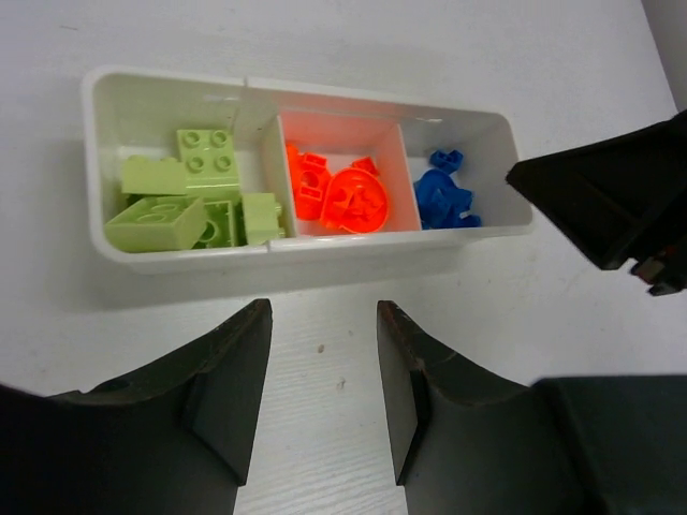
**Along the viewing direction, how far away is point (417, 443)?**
About 7.8cm

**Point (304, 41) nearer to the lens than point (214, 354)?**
No

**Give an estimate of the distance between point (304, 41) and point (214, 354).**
About 30.4cm

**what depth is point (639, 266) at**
About 17.8cm

